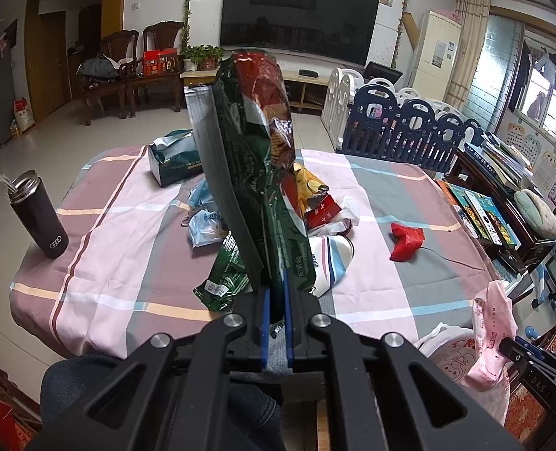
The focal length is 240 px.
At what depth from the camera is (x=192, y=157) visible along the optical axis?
1.464 feet

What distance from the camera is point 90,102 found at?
1.723m

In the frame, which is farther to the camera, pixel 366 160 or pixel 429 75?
pixel 429 75

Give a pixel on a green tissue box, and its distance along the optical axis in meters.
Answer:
(174, 159), 0.421 meters

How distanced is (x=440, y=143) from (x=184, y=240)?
2041 mm

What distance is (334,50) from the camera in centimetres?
200.7

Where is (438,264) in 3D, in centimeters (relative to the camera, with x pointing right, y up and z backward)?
(31.6, -7.9, -38.1)

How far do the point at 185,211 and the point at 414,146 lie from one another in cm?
183.8

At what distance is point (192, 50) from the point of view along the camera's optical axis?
1.701 metres

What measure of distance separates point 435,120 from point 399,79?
1357mm

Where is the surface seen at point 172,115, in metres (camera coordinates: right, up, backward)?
(-1.027, 1.063, -1.945)

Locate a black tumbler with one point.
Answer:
[37,216]

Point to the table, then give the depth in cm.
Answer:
(361, 277), 34.9 cm

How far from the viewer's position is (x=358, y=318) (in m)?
0.298

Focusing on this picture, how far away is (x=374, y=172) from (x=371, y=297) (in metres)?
0.389

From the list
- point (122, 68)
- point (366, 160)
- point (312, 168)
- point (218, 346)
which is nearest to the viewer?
point (218, 346)

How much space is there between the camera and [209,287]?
284 mm

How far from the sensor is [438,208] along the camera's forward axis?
20.31 inches

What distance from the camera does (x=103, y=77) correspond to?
1570mm

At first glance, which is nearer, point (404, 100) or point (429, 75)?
point (404, 100)
